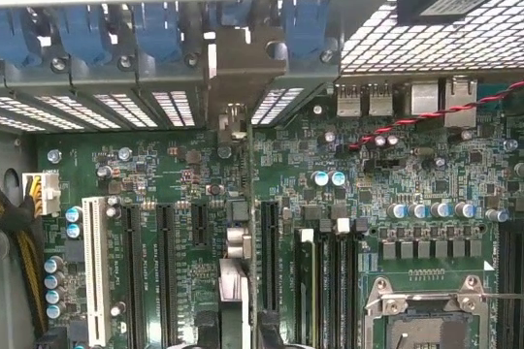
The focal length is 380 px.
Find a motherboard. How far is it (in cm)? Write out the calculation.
Pixel: (375, 257)
Endpoints: (44, 229), (500, 253)
Size in the image = sqrt((500 - 44)^2 + (253 - 229)^2) = 457 px
Actual size: about 27.6 cm
Depth = focal length * actual size / size in the image = 380 * 27.6 / 457 = 22.9 cm
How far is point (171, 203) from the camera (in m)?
0.23
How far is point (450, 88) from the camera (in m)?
0.20
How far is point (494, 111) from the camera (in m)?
0.23
